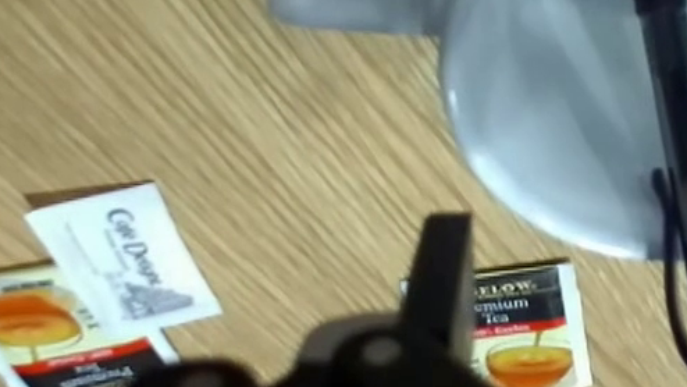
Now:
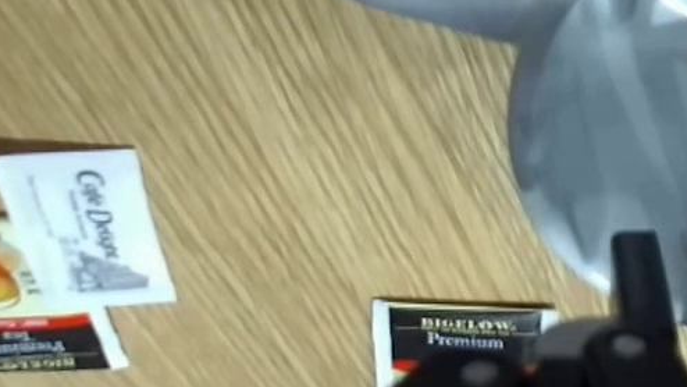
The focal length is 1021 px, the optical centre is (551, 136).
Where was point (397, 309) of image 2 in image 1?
hidden
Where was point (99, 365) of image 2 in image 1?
hidden
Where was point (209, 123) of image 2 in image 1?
[215, 147]
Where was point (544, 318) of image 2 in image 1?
[561, 272]
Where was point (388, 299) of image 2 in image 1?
hidden
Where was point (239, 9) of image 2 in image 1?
[218, 39]
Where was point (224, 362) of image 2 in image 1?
hidden
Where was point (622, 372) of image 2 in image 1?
on the gripper
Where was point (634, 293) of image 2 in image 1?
on the gripper
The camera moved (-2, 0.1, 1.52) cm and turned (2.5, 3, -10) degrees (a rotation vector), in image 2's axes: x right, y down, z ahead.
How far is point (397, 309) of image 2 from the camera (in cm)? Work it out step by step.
In image 1: hidden, so can't triangulate
Depth by eye ≈ 30.5 cm
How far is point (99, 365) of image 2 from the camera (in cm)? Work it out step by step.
In image 1: hidden, so can't triangulate
Depth by eye ≈ 32.1 cm
